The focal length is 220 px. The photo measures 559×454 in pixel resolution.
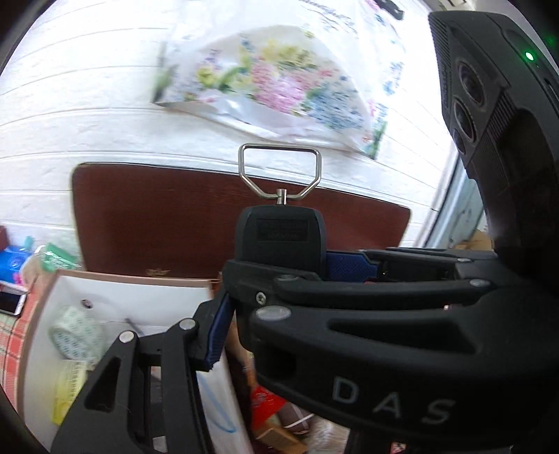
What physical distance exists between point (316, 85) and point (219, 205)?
0.268 metres

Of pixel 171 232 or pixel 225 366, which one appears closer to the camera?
pixel 225 366

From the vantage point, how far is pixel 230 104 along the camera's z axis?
0.297 m

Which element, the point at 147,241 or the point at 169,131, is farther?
the point at 147,241

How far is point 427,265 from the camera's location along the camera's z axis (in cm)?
8.8

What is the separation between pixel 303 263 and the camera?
11.1cm

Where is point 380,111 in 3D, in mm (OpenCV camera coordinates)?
(214, -249, 371)

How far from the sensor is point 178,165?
0.326 metres

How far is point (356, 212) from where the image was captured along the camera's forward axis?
0.492 m

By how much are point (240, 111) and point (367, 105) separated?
225 mm

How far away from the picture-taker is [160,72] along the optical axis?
0.692ft

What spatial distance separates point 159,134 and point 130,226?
0.559 feet

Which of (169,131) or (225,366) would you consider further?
(169,131)

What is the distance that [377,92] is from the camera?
0.344 meters

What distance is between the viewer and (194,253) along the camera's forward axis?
0.390 meters

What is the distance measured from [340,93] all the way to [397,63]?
0.204 m

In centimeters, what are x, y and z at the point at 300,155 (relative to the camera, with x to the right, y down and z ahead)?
(4.1, -14.4, 40.6)
